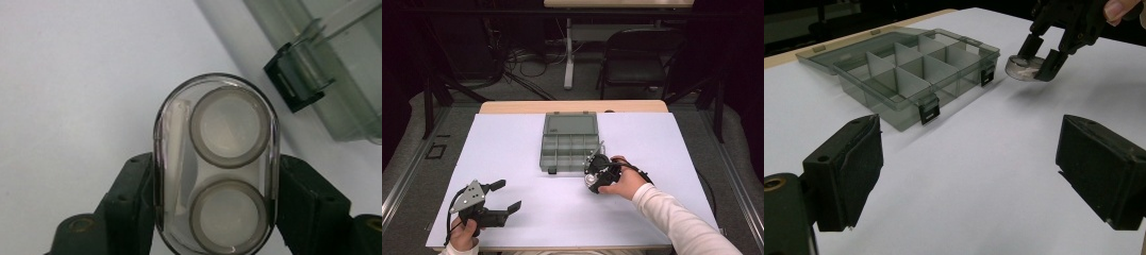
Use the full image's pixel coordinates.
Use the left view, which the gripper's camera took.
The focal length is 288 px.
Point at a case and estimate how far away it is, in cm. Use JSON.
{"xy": [214, 169], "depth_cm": 7.9}
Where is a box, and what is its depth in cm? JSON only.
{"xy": [373, 60], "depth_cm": 14.2}
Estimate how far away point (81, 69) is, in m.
0.142
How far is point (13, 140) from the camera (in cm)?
14.1
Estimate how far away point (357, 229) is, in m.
0.063
